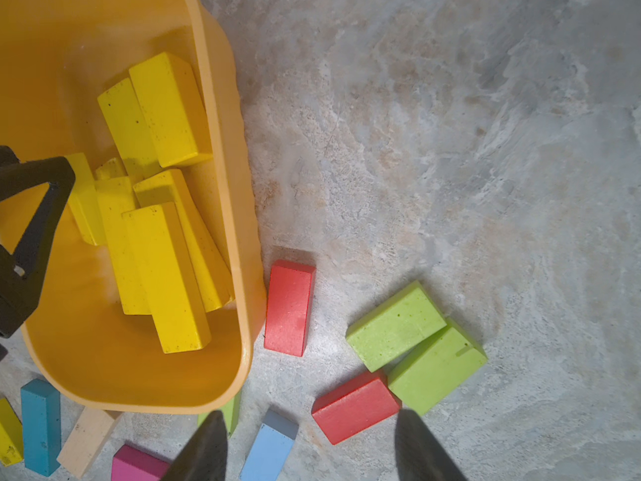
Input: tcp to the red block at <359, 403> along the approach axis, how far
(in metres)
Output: 0.097 m or so.
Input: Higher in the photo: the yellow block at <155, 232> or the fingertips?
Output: In the photo, the yellow block at <155, 232> appears higher than the fingertips.
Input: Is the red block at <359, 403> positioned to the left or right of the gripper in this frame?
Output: From what I can see, right.
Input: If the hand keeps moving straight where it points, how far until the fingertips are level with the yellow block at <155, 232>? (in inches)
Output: Looks like 4.7 in.
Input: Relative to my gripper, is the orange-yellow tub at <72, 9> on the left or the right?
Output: Pretty sure it's left.
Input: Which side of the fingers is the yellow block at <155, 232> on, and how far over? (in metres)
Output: For the yellow block at <155, 232>: 0.099 m to the left.
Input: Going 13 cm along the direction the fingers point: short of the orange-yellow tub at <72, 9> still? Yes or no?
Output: Yes.
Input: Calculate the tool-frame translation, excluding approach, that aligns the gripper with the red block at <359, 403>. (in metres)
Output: The sideways and vertical offset from the gripper's axis to the red block at <359, 403> is 0.031 m to the right and 0.120 m down.
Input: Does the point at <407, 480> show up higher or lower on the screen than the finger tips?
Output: The point at <407, 480> is lower in the picture.
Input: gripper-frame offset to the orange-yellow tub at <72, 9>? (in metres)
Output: In the end effector's frame, the offset from the fingertips to the orange-yellow tub at <72, 9> is 0.152 m to the left, 0.110 m up and 0.178 m forward.
